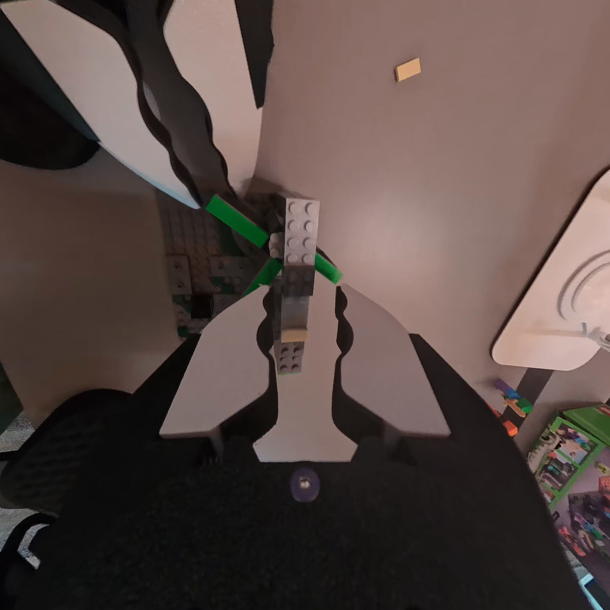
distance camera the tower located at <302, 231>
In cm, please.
12.6
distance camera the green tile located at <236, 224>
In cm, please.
13.3
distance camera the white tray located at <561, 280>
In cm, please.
27.4
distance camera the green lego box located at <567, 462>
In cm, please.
37.7
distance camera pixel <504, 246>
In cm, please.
24.9
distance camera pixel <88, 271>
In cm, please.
19.7
